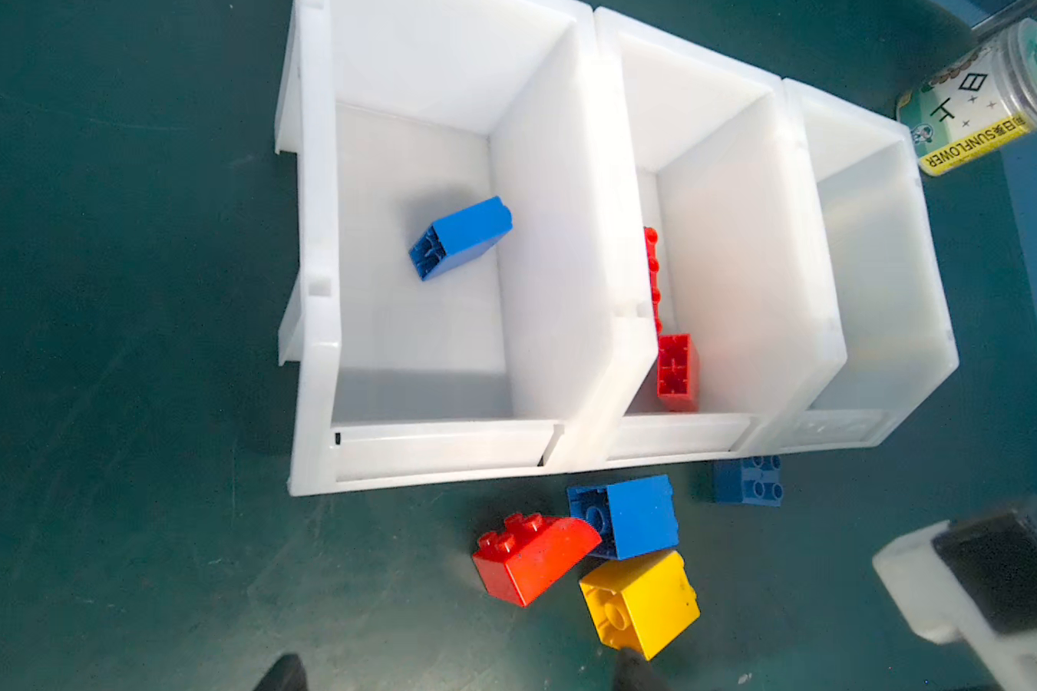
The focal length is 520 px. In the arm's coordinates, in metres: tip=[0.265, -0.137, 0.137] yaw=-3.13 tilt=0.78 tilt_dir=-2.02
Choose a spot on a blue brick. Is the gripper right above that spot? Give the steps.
Blue brick: at (628, 510)
Spot straight below the gripper: (326, 559)
Error right in the picture: about 0.129 m
Error up in the picture: about 0.016 m
Picture right, in the arm's axes = (cos(yaw), sin(yaw)) = (cos(-3.13), sin(-3.13)) = (-1.000, -0.012)
Picture up, in the arm's axes = (-sin(yaw), cos(yaw)) = (0.012, -1.000)
Move = error right * picture right + error up * picture up = 0.129 * (-1.000, -0.012) + 0.016 * (0.012, -1.000) = (-0.129, -0.018) m
New position = tip + move = (0.265, -0.137) + (-0.129, -0.018) = (0.136, -0.155) m
Length of the move = sqrt((-0.129)^2 + (-0.018)^2) = 0.130 m
Lined up (within 0.02 m)? 0.130 >= 0.02, so no
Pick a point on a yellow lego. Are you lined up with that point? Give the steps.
Yellow lego: at (638, 593)
Spot straight below the gripper: (326, 559)
Error right in the picture: about 0.134 m
Error up in the picture: about -0.019 m
Picture right, in the arm's axes = (cos(yaw), sin(yaw)) = (cos(-3.13), sin(-3.13)) = (-1.000, -0.012)
Picture up, in the arm's axes = (-sin(yaw), cos(yaw)) = (0.012, -1.000)
Move = error right * picture right + error up * picture up = 0.134 * (-1.000, -0.012) + (-0.019) * (0.012, -1.000) = (-0.134, 0.017) m
New position = tip + move = (0.265, -0.137) + (-0.134, 0.017) = (0.131, -0.120) m
Length of the move = sqrt((-0.134)^2 + 0.017^2) = 0.135 m
Lined up (within 0.02 m)? 0.135 >= 0.02, so no
